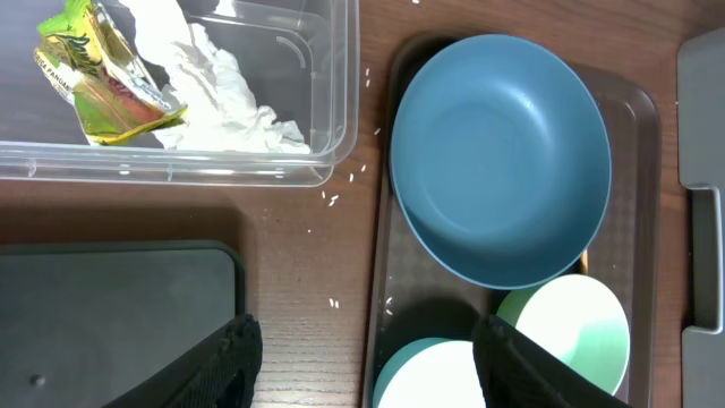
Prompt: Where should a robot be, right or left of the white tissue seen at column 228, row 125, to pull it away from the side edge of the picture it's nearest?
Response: right

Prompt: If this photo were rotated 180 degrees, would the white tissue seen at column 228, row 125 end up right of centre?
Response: yes

